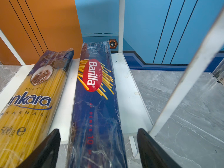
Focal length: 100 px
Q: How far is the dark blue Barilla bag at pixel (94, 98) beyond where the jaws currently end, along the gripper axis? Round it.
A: about 4 centimetres
